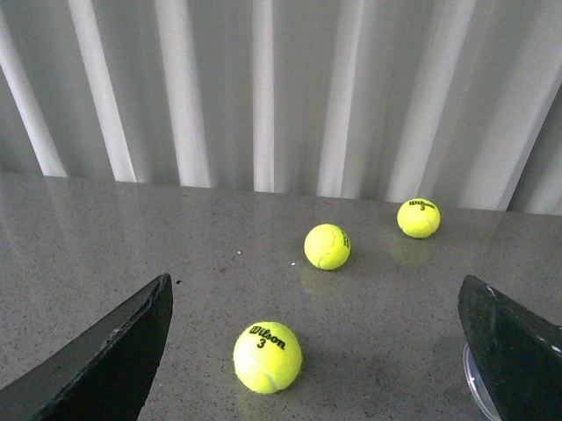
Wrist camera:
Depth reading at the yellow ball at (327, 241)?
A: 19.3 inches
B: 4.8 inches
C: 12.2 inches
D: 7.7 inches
A
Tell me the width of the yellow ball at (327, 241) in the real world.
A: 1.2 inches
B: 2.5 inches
B
